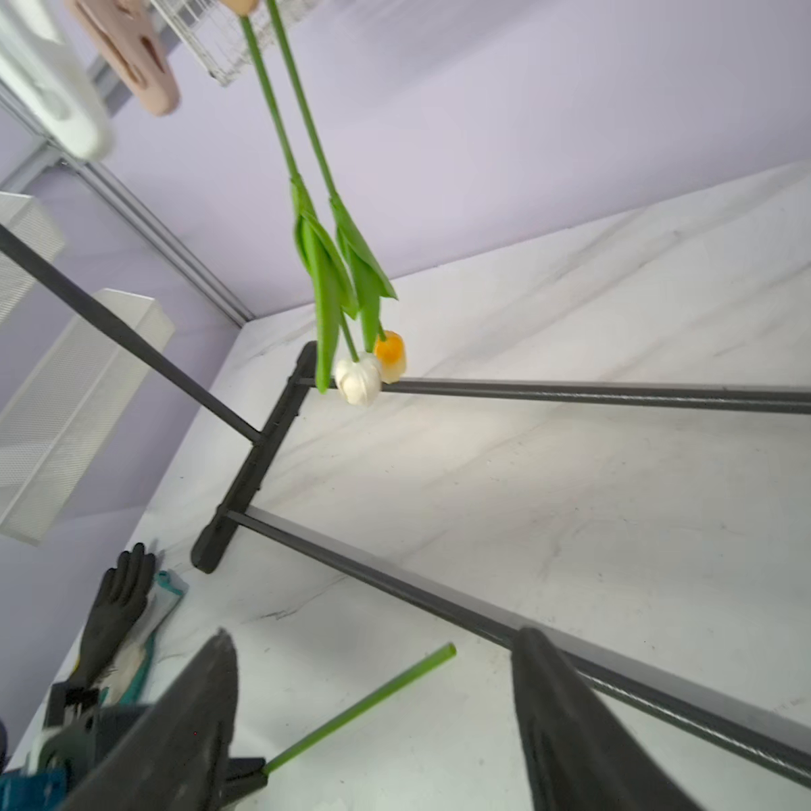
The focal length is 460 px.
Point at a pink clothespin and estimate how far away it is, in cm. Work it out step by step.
Pixel: (145, 57)
Edges: (109, 63), (153, 30)
Size in the image = sqrt((153 - 109)^2 + (63 - 30)^2) = 55 px
True size ≈ 2.0 cm
Distance from the camera = focal length * true size / size in the image = 460 * 2.0 / 55 = 16.7 cm
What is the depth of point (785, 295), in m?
0.335
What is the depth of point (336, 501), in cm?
48.9
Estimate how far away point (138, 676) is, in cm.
50.0
